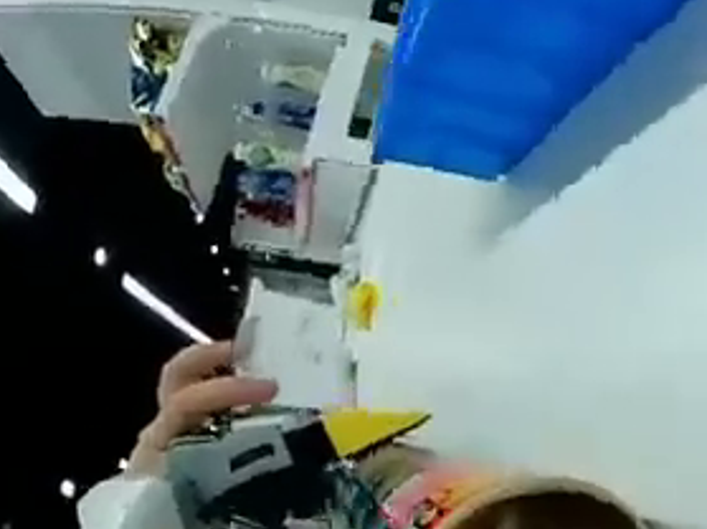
Question: Range to point (x=133, y=3)? Report lengths in centimeters. Round it.
Answer: 120 centimeters

Question: Camera-to-point (x=576, y=117) range? Report lengths in centimeters. Round it.
Answer: 21 centimeters

Question: What is the distance between the camera and point (x=622, y=310)? Report lengths in centimeters. Round it.
Answer: 15 centimeters

Question: How far away from the viewer does point (x=292, y=3) sit? Report lengths in centimeters. Round it.
Answer: 306 centimeters

Question: Need depth of point (x=495, y=244) from the camera. Report lengths in centimeters. Round it.
Answer: 28 centimeters

Question: Estimate the distance from the camera to point (x=171, y=510). Report lengths in centimeters. Round it.
Answer: 22 centimeters

Question: At what distance from the camera does point (x=338, y=79) appear? Report lengths in centimeters. Round it.
Answer: 120 centimeters

